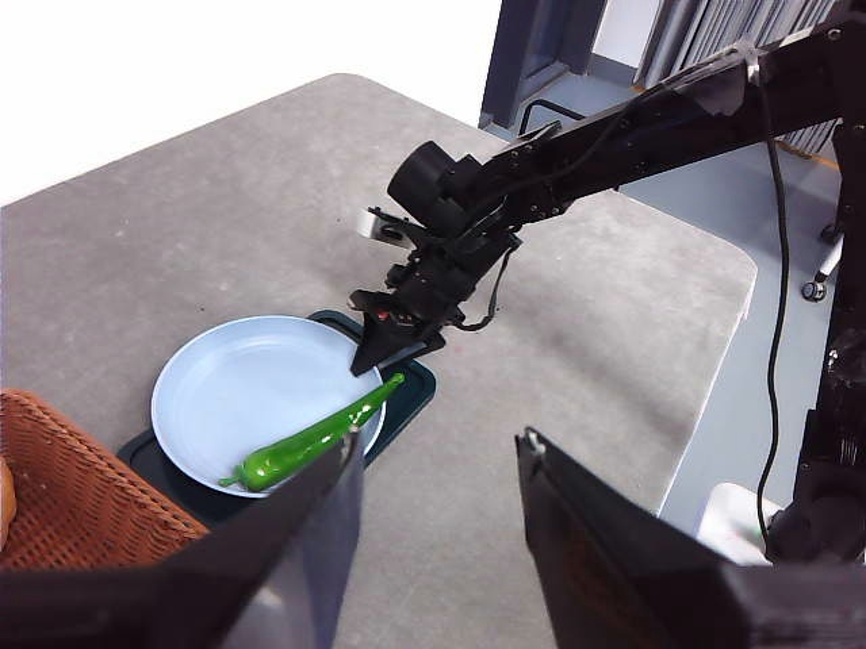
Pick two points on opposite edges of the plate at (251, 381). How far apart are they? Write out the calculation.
Real size ≈ 20.1 cm
Edge pixels: (177, 467), (324, 324)
Size in the image = √((324 - 177)² + (467 - 324)²) = 205 px
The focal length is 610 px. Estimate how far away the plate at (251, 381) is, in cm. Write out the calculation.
Depth = focal length · real size / size in the image = 610 · 20.1 / 205 = 59.8 cm
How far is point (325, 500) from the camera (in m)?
0.099
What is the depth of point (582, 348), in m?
0.709
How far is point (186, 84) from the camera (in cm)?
85.8
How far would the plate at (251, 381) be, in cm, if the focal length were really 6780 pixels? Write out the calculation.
Depth = focal length · real size / size in the image = 6780 · 20.1 / 205 = 664.8 cm
